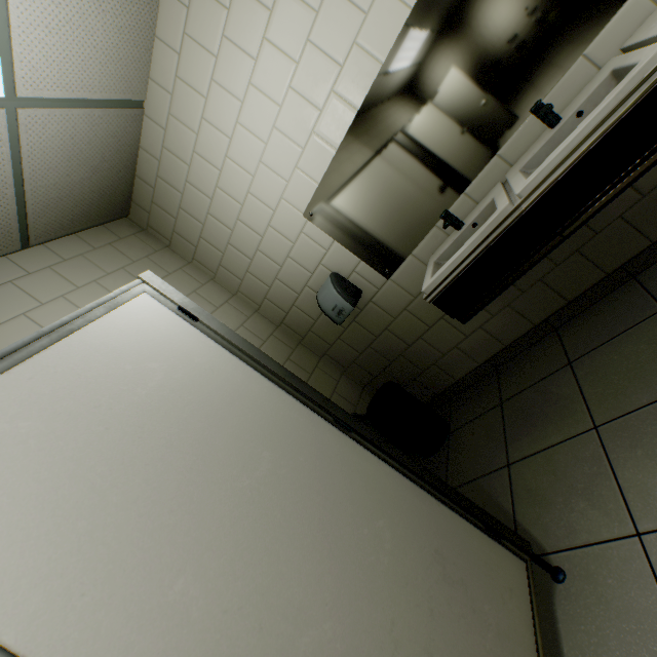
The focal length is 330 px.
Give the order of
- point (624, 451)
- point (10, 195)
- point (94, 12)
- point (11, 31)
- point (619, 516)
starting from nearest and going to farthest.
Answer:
point (619, 516) < point (624, 451) < point (11, 31) < point (94, 12) < point (10, 195)

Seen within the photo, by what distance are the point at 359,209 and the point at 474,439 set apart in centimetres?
177

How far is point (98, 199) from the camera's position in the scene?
2.57 metres

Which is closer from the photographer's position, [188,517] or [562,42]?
[188,517]

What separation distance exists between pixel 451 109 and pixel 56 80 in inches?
85.8

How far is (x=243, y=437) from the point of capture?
3.26ft

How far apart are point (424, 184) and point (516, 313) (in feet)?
3.62

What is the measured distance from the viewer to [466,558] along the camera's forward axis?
3.67ft

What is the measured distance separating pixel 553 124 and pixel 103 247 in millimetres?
3120

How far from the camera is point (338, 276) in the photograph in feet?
8.38

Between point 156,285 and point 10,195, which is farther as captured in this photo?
point 10,195

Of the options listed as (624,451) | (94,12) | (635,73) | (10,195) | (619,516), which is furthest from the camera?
(10,195)

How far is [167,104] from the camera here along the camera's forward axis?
7.68 feet

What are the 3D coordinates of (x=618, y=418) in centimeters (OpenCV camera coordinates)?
(132, 41, 149)

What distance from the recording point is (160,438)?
0.88 meters

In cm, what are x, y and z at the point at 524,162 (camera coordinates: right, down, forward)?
(100, -85, 168)

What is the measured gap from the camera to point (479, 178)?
1.95 m

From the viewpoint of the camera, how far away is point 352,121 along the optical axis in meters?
2.02

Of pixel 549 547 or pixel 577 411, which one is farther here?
pixel 577 411

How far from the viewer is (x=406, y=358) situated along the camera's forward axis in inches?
111

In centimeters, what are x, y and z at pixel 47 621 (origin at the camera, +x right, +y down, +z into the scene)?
(-51, 53, 59)

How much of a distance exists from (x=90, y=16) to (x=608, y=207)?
2993 mm

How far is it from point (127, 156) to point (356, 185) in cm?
182
